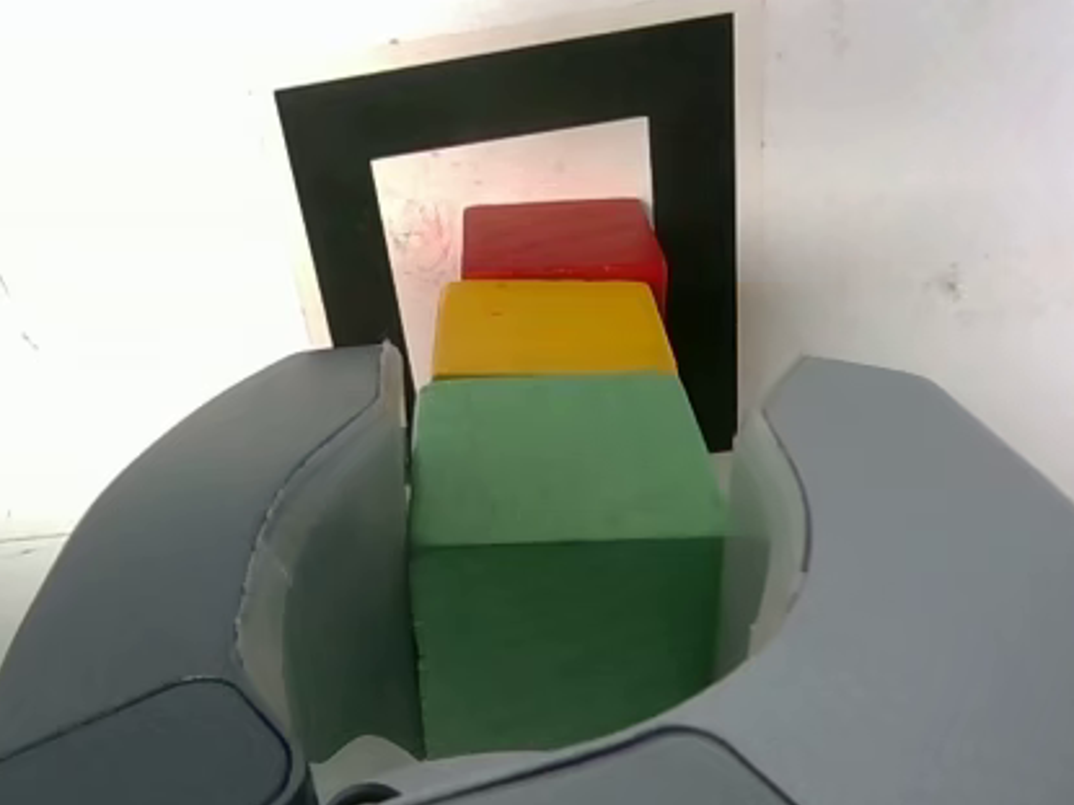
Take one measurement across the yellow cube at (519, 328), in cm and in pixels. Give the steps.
Physical size ~ 3.8 cm
Edge pixels: (438, 328), (663, 328)
Apparent size = 663 - 438 = 225 px
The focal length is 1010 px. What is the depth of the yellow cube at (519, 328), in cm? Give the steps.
Distance = focal length * physical size / apparent size = 1010 * 3.8 / 225 = 17.1 cm
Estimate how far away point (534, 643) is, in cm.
12.0
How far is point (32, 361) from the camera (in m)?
0.259
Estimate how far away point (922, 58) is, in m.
0.207
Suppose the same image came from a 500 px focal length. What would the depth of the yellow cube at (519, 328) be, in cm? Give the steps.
Distance = focal length * physical size / apparent size = 500 * 3.8 / 225 = 8.4 cm
